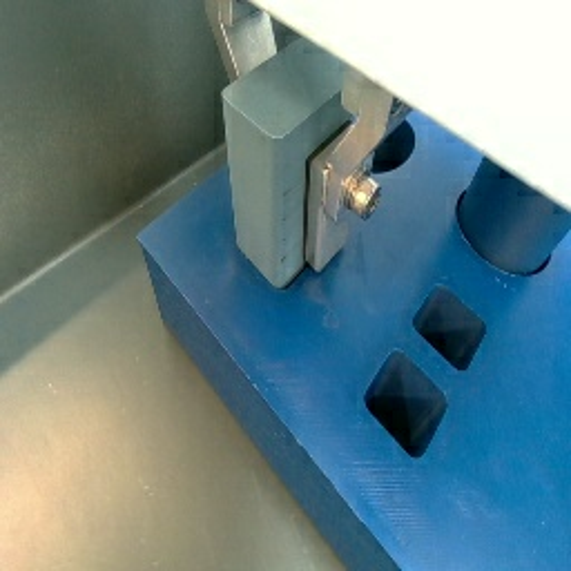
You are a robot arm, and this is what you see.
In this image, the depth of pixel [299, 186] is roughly 11.1 centimeters.
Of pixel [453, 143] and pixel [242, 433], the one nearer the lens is pixel [242, 433].
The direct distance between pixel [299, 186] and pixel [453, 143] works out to 11.8 centimeters.
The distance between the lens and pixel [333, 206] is 11.2 centimeters.
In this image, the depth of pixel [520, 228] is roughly 13.4 centimeters.
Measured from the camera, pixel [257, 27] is 11.7 centimeters away.
